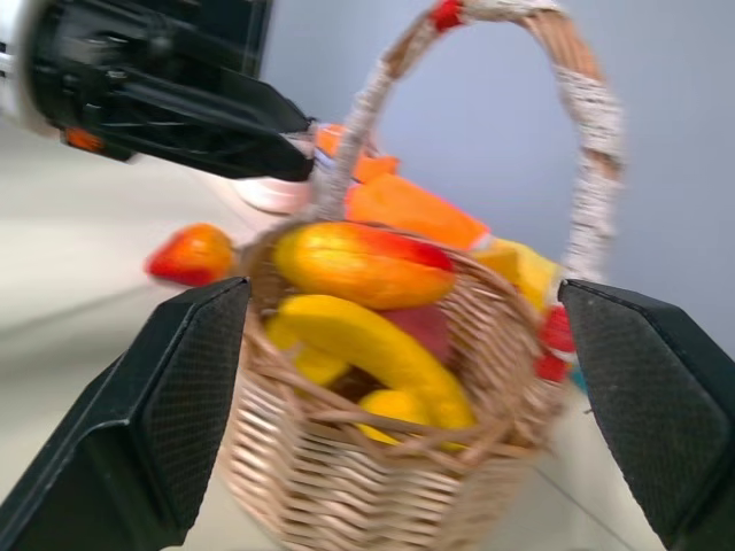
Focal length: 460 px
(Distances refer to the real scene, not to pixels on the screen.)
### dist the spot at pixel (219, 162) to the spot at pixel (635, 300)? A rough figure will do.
I get 13 centimetres.

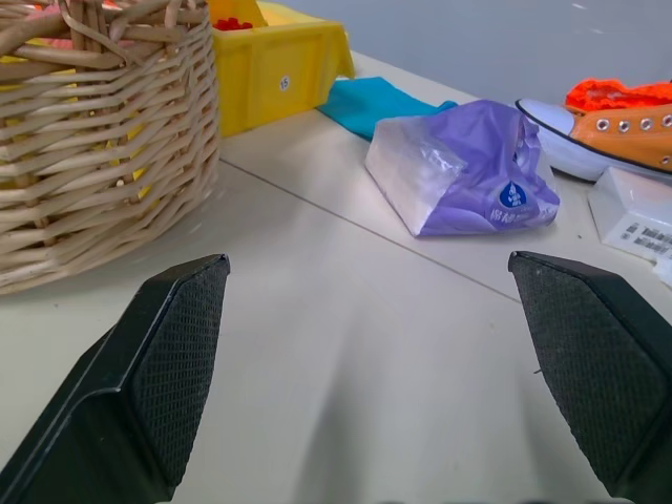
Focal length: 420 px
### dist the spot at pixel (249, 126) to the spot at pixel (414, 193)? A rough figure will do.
I get 15 centimetres.

